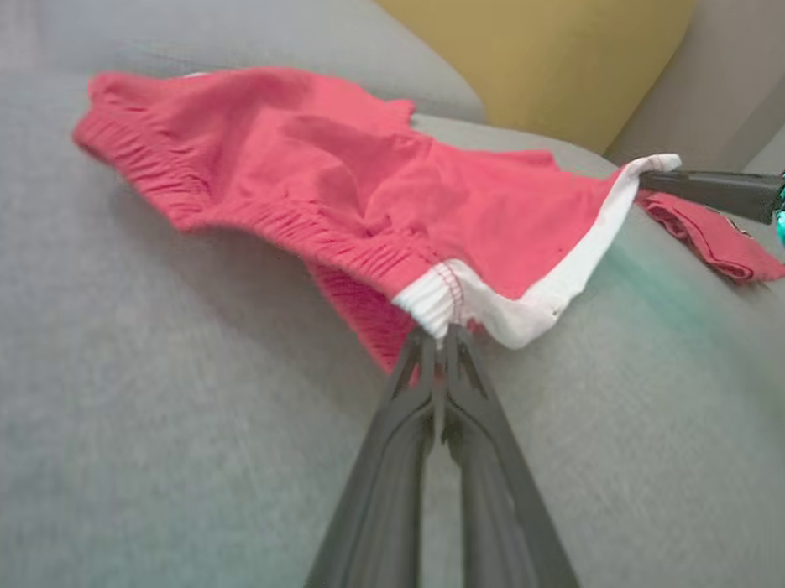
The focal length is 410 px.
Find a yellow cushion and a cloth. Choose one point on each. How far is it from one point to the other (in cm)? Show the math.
Yellow cushion: pixel (558, 48), depth ≈ 64.2 cm
Cloth: pixel (274, 163), depth ≈ 18.5 cm
Offset in the image plane ≈ 43.4 cm
Depth offset = 64.2 - 18.5 = 45.7 cm
Distance = sqrt(offset in the image plane^2 + depth offset^2) = sqrt(43.4^2 + 45.7^2) = 63.0 cm
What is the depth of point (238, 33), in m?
0.437
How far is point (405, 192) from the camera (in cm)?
23.1
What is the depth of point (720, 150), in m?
0.807
